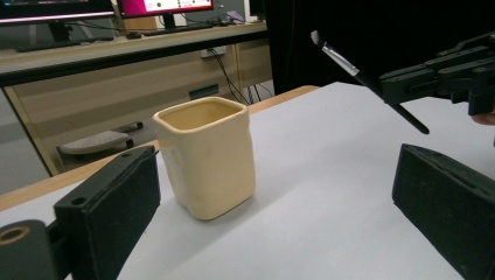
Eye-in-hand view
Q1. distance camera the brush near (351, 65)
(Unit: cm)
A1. about 22.4 cm

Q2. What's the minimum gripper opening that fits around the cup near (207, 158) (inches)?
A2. about 3.6 in

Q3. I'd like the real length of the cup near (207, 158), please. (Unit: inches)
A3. about 5.2 in

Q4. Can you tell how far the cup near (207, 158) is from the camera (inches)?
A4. about 9.3 in

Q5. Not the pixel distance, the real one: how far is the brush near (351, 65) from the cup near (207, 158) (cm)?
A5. about 15.5 cm

